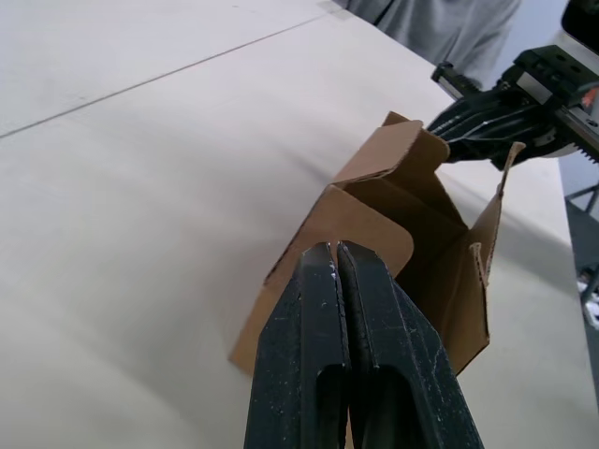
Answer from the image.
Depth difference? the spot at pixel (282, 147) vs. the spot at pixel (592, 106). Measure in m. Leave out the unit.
0.102
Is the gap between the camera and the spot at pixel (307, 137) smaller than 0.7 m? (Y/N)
Y
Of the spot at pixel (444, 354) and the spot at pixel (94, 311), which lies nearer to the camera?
spot at pixel (444, 354)
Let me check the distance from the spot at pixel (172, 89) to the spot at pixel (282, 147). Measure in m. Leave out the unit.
0.095
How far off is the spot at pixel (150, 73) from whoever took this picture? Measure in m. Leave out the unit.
0.283
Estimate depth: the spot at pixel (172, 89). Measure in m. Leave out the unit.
0.284
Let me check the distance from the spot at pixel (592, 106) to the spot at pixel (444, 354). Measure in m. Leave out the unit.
0.194
